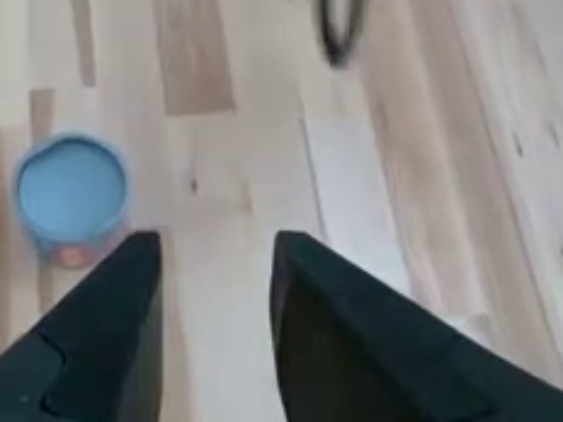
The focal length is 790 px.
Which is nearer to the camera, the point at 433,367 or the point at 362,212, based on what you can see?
the point at 433,367

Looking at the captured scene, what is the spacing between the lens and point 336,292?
0.087 metres

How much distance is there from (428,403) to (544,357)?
463 millimetres

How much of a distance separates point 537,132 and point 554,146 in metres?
0.014

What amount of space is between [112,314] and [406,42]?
0.510 meters

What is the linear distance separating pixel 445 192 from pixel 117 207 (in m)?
0.216

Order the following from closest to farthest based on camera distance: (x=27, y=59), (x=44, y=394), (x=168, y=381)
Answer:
(x=44, y=394) → (x=168, y=381) → (x=27, y=59)

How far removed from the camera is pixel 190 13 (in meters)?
0.538

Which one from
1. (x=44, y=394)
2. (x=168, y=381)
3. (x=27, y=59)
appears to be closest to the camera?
(x=44, y=394)

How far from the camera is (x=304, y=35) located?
0.548 metres

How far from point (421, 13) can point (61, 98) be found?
0.261m

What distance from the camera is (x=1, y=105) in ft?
1.610

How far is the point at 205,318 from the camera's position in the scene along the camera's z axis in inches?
18.57

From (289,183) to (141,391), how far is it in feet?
1.413

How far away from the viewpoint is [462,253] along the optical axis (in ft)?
1.689

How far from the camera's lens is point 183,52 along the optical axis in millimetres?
527

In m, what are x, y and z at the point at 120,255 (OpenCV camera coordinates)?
(-0.019, 0.005, 0.093)

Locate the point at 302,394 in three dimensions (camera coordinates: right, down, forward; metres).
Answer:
(0.002, 0.021, 0.094)

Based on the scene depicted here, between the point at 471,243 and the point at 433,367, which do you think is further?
the point at 471,243

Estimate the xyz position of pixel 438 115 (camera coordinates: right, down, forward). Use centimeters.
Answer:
(10.2, -6.5, 54.5)

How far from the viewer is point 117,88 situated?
509 millimetres

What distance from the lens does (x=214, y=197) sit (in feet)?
1.630
